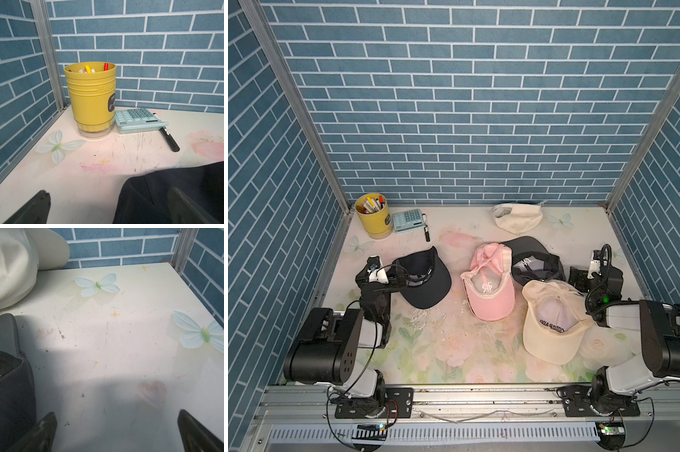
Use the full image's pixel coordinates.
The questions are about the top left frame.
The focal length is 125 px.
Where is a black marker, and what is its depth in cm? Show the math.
Location: (168, 136)
Opposite edges: (161, 127), (177, 151)
Size in pixels = √((177 - 161)² + (151 - 127)²) = 29 px
Real size ≈ 7.0 cm
Depth = focal length · real size / size in pixels = 125 · 7.0 / 29 = 30.2 cm
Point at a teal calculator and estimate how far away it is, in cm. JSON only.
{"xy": [139, 120], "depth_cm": 33.9}
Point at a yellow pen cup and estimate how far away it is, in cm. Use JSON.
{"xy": [91, 100], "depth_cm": 26.5}
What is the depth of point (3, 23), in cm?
30.0
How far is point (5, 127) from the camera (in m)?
0.321
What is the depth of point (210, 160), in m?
0.259
